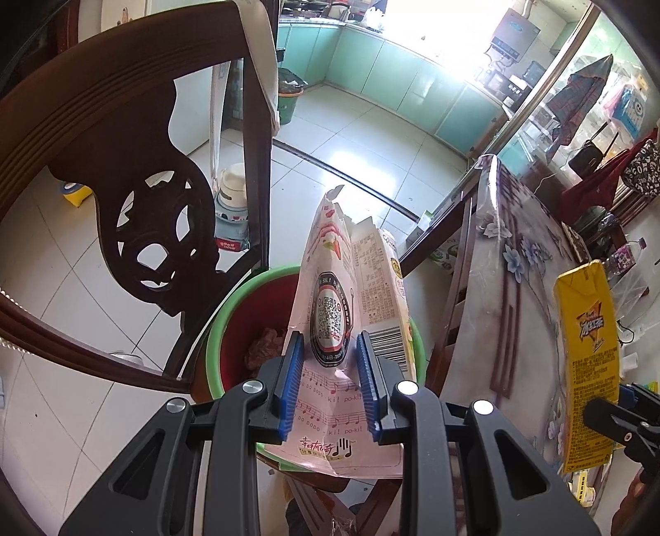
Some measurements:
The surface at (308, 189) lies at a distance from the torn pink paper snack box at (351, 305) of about 1.26 m.
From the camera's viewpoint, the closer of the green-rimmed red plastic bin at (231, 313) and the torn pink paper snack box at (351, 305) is the torn pink paper snack box.
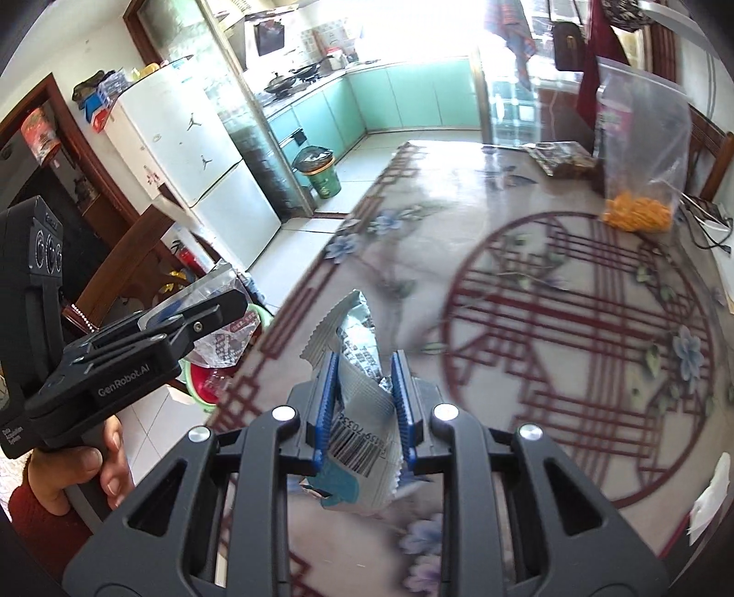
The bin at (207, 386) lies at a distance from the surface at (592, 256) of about 0.75 m.
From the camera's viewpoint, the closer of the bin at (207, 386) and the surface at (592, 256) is the surface at (592, 256).
